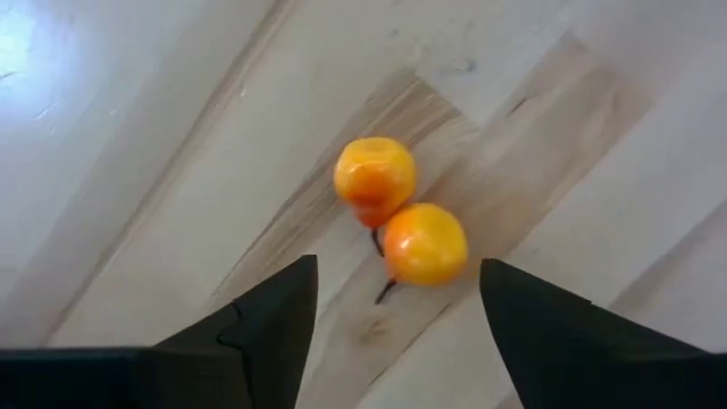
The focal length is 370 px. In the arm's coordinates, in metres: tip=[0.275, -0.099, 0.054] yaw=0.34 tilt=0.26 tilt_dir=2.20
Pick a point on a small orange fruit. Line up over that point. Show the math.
Small orange fruit: pixel (425, 240)
Spot straight below the gripper: (400, 256)
Gap right in the picture ≈ 0.009 m
Gap up in the picture ≈ 0.006 m
Picture right, in the arm's axes = (cos(yaw), sin(yaw)) = (cos(0.34), sin(0.34)) = (0.943, 0.333)
Picture up, in the arm's axes = (-sin(yaw), cos(yaw)) = (-0.333, 0.943)
Move = gap right · picture right + gap up · picture up = 0.009 · (0.943, 0.333) + 0.006 · (-0.333, 0.943) = (0.006, 0.009) m
New position = tip + move = (0.275, -0.099) + (0.006, 0.009) = (0.281, -0.090) m
Distance to move = √(0.006² + 0.009²) = 0.011 m
Lined up to begin with (within 0.02 m)? 0.011 < 0.02, so yes
